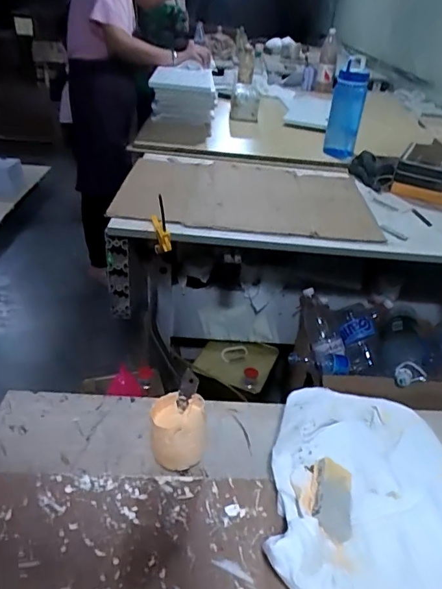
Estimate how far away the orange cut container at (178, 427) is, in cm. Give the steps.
Edge pixels: (176, 392), (176, 471)
True size: about 8.4 cm
Size in the image = 471 - 392 = 79 px
Focal length: about 460 px
Distance = focal length * true size / size in the image = 460 * 8.4 / 79 = 48.9 cm
